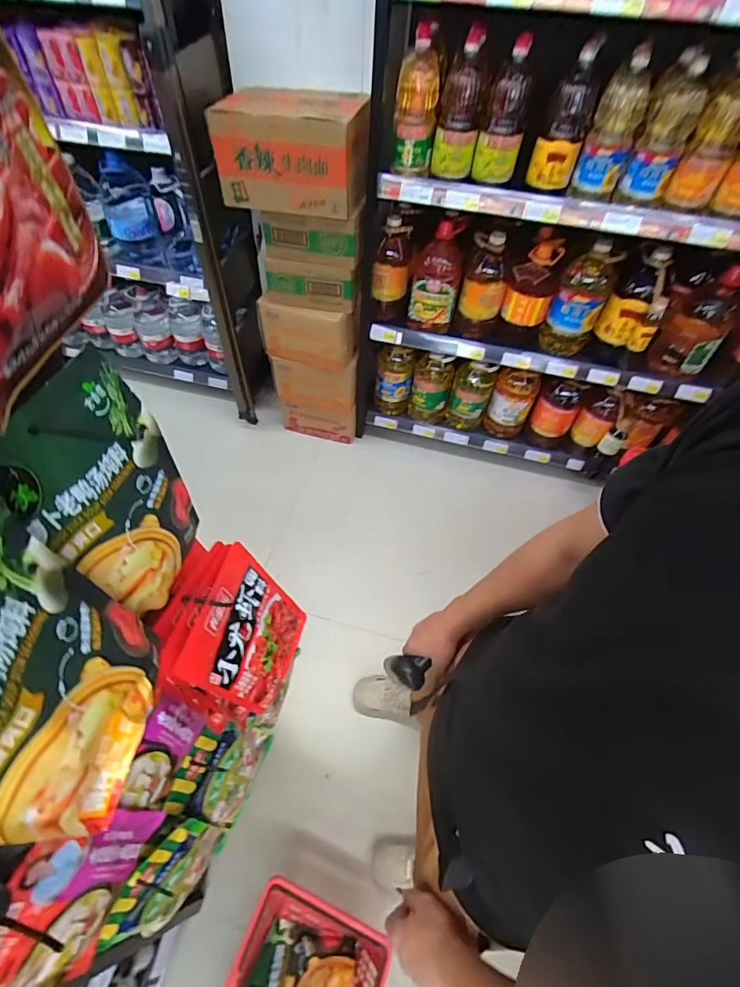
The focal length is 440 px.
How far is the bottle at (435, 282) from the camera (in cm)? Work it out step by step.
Endpoints: (447, 216), (427, 331)
Actual span ≈ 37.7 cm
Span in pixels = √((447 - 427)² + (331 - 216)²) = 117 px
Depth = focal length × actual span / span in pixels = 440 × 37.7 / 117 = 141.8 cm
